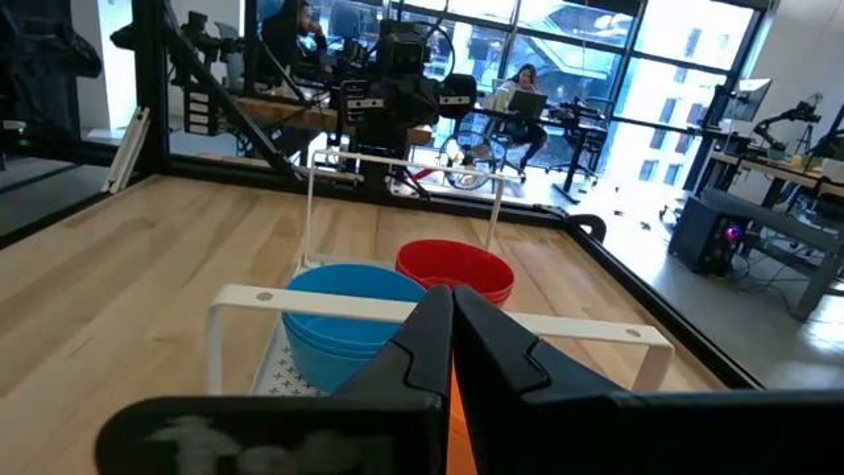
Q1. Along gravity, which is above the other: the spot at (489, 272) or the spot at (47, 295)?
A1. the spot at (489, 272)

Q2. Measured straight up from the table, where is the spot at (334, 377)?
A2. roughly 2.9 cm

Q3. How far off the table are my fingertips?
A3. roughly 18.4 cm

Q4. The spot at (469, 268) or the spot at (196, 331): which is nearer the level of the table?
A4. the spot at (196, 331)

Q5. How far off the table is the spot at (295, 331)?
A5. roughly 5.7 cm

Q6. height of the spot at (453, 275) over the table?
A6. roughly 2.5 cm

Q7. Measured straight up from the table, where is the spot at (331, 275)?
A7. roughly 4.9 cm

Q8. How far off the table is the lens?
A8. roughly 24.0 cm

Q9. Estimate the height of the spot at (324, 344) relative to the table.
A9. roughly 5.6 cm

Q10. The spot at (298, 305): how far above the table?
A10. roughly 14.0 cm

